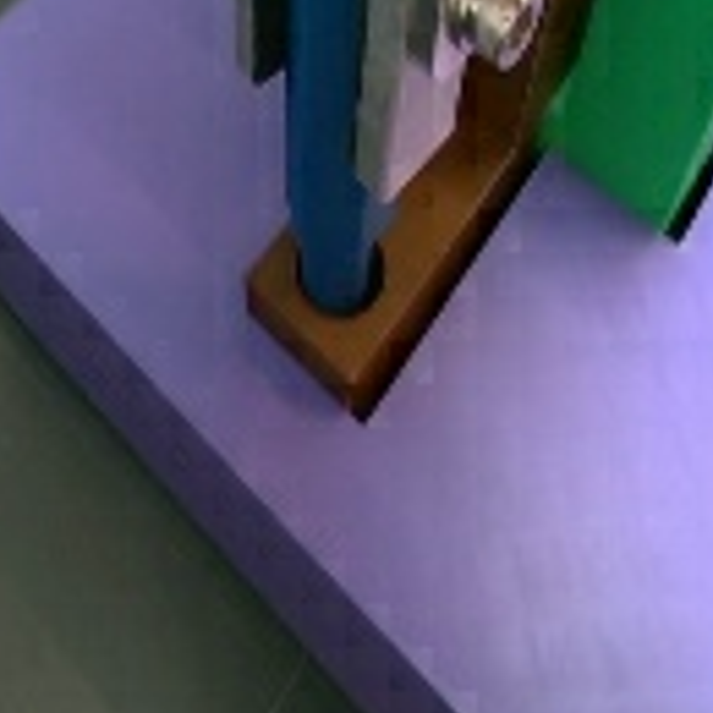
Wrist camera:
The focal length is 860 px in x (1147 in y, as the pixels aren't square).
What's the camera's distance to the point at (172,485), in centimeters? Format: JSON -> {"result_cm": 22.2}
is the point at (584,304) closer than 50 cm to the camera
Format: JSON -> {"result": true}
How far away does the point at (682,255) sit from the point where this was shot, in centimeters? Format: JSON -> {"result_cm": 20.4}
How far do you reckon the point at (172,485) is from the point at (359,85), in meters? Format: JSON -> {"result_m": 0.112}
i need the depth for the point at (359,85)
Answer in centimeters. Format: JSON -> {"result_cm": 13.9}
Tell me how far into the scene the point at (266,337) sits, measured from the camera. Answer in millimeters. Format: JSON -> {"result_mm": 190}
